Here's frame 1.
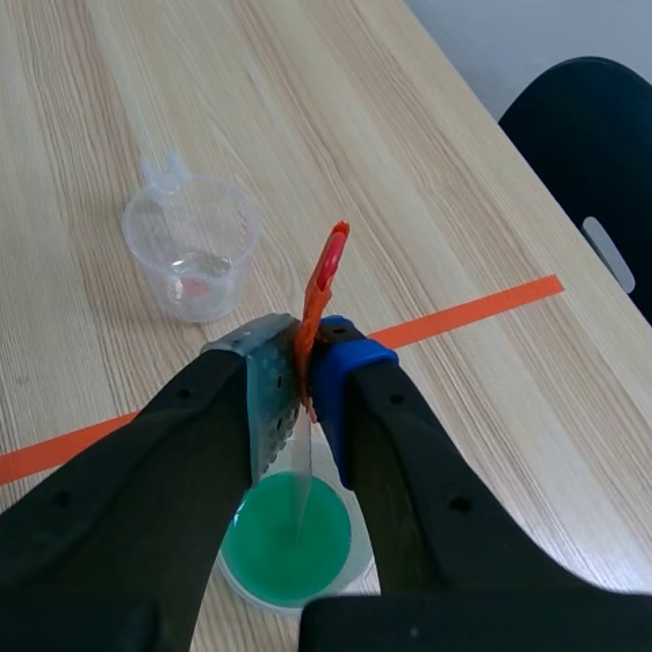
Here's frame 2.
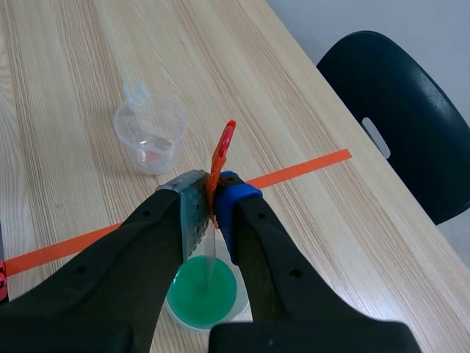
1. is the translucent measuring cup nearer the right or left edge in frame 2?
Left.
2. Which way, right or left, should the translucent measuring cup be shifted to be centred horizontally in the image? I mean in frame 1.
Right.
